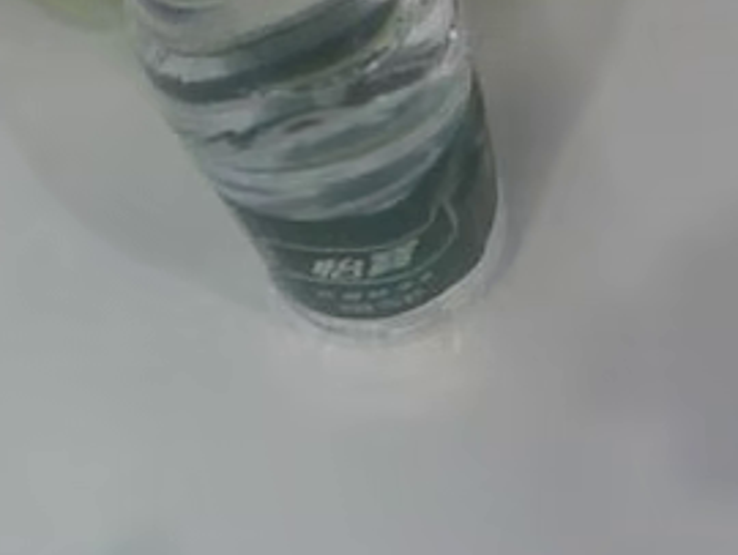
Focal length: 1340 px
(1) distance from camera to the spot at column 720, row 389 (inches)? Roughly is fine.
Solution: 12
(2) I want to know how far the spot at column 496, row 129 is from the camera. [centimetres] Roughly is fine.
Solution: 36
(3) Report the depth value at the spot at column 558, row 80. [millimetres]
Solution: 359
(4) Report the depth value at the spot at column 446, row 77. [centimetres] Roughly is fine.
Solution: 25
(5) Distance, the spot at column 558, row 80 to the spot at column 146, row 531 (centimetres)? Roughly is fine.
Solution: 16
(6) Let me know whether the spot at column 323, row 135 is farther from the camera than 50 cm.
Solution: nope
